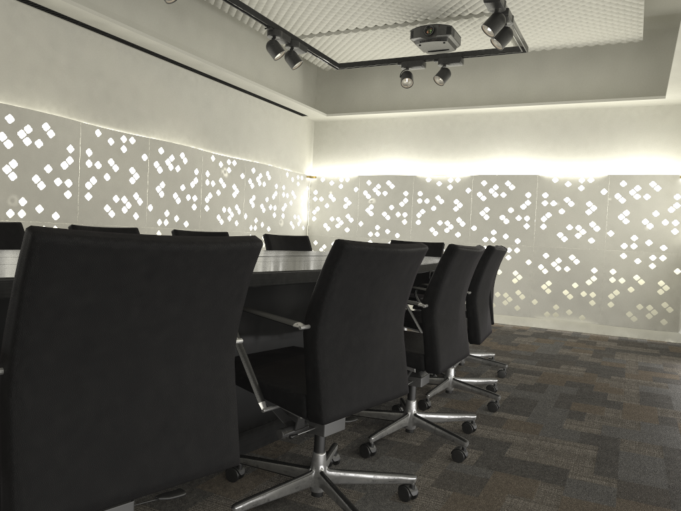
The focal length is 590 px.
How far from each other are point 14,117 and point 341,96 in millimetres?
3707

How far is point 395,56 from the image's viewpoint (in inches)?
219

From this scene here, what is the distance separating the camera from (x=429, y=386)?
3.10 metres

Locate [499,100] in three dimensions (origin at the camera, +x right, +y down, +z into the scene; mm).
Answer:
(1523, -1491, 5663)

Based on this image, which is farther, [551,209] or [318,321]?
[551,209]

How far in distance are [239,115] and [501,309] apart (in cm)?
300

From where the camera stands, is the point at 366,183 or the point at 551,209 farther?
the point at 366,183

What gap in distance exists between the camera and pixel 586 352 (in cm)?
431

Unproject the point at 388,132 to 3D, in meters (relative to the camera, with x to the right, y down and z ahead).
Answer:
(0.50, -1.29, 6.17)

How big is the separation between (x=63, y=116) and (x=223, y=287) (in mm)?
3201

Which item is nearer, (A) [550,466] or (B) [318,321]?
(B) [318,321]

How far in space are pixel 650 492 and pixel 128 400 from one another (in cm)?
169

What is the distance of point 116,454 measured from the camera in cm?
95

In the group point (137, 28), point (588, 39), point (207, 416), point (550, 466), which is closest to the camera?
point (207, 416)

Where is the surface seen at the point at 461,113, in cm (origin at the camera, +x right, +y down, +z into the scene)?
(118, -139, 577)

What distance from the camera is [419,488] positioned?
1.81m

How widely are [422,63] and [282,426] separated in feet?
9.85

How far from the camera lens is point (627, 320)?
5037mm

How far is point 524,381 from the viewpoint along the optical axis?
331 cm

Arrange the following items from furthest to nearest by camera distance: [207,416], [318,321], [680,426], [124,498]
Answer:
[680,426]
[318,321]
[207,416]
[124,498]

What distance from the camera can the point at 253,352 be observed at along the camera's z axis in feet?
6.68

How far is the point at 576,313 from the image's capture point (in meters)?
5.25

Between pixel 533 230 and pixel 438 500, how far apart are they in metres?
4.06
